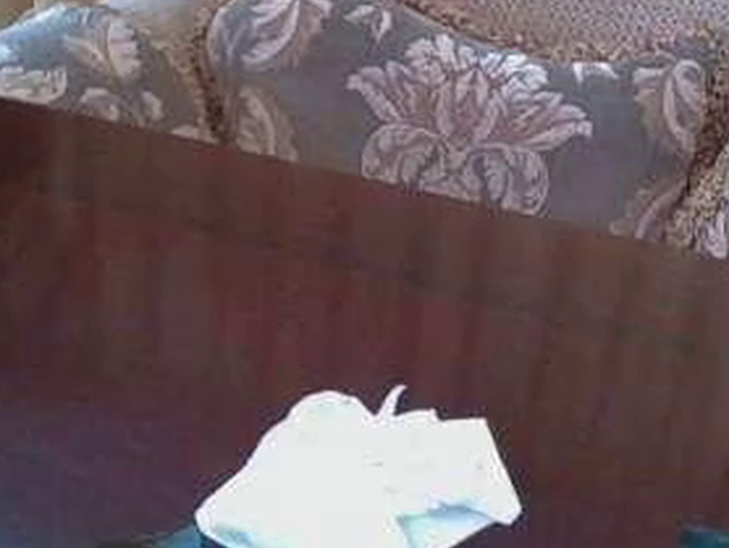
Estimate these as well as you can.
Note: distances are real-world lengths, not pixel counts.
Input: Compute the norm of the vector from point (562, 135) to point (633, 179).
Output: 10.6 centimetres or so.
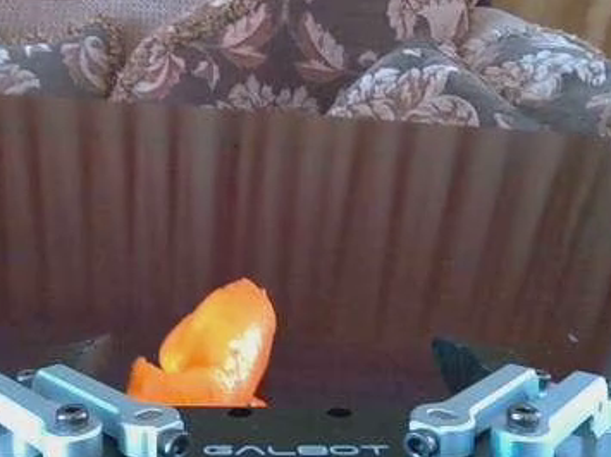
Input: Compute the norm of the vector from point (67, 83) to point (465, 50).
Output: 80.9 centimetres or so.
